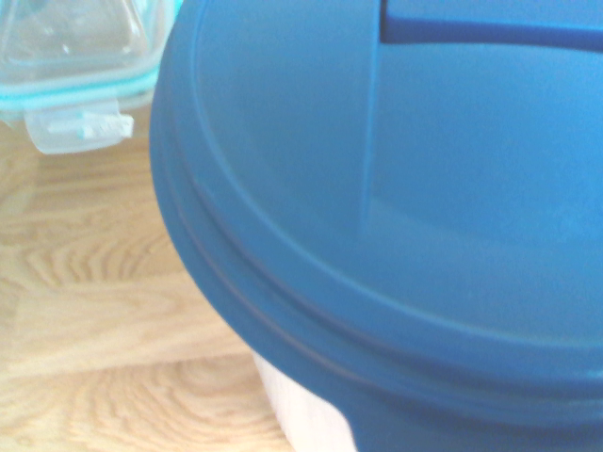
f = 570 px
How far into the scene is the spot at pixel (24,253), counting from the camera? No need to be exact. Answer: 33 centimetres
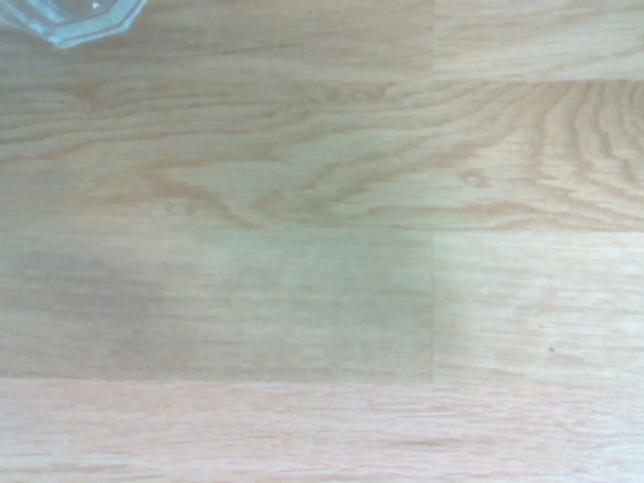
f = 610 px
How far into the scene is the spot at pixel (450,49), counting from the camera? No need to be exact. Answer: 21 centimetres
